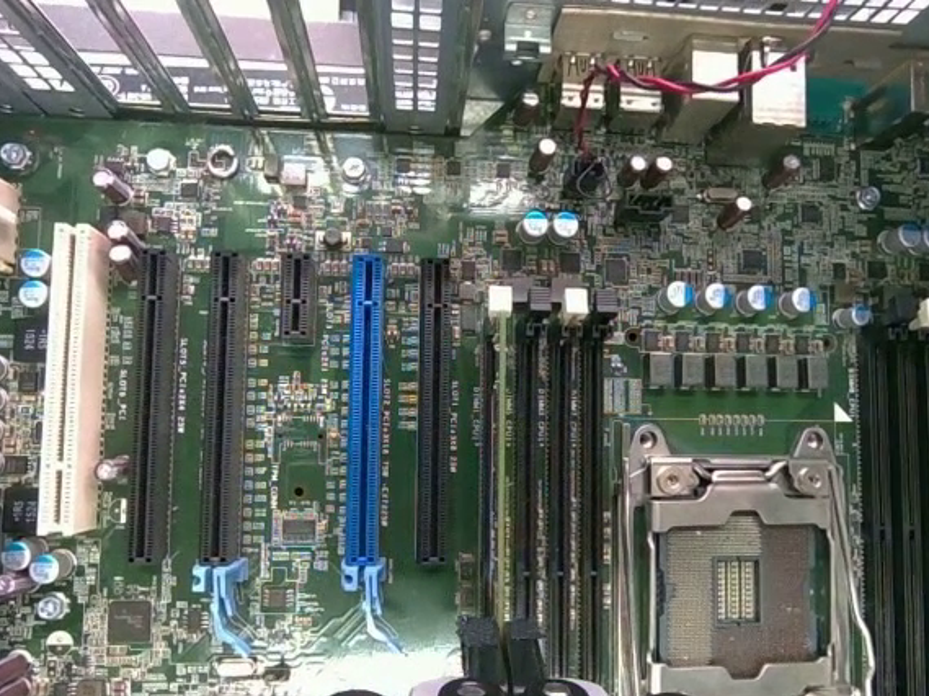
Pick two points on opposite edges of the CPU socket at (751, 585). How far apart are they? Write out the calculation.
Real size ≈ 7.7 cm
Endpoints: (615, 582), (855, 589)
Size in pixels = √((855 - 615)² + (589 - 582)²) = 240 px
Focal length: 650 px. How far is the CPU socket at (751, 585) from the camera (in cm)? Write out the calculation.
Distance = focal length · real size / size in pixels = 650 · 7.7 / 240 = 20.9 cm
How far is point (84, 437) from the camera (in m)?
0.18
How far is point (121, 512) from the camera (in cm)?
18.7
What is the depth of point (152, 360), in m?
0.19
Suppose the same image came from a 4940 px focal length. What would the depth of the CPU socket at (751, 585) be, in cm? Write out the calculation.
Distance = focal length · real size / size in pixels = 4940 · 7.7 / 240 = 158.5 cm
